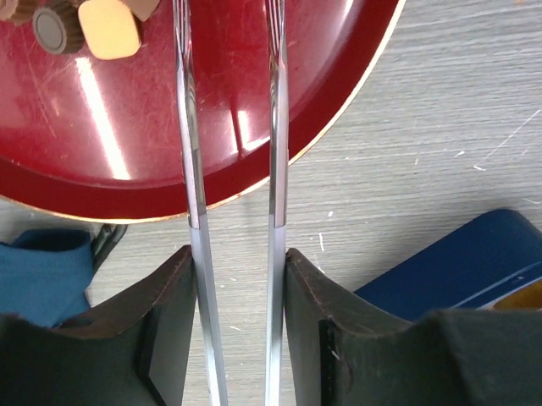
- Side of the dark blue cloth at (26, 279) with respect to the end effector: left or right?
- Left.
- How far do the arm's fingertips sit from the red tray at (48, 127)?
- Approximately 15.0 cm.
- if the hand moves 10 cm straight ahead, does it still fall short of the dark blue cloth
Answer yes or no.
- No.
